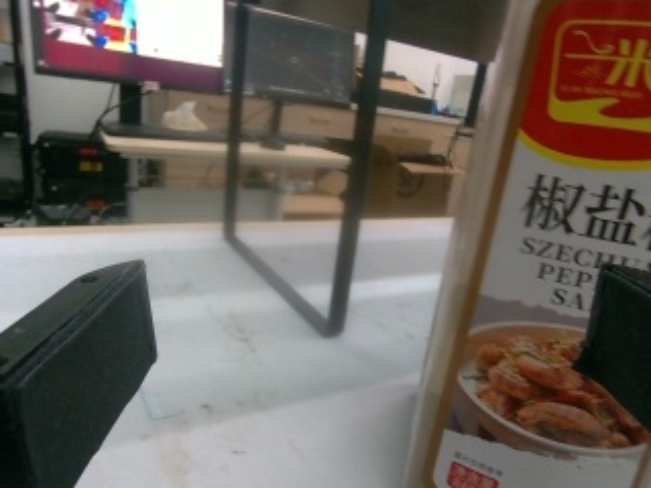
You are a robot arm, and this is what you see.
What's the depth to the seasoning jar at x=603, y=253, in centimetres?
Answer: around 11.1 centimetres
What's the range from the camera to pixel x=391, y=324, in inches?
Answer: around 11.6 inches
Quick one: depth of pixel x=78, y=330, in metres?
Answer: around 0.067 metres
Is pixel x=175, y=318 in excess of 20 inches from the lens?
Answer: no
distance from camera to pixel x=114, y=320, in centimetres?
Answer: around 7.9 centimetres
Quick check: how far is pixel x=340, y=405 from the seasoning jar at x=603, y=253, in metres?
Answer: around 0.138 metres
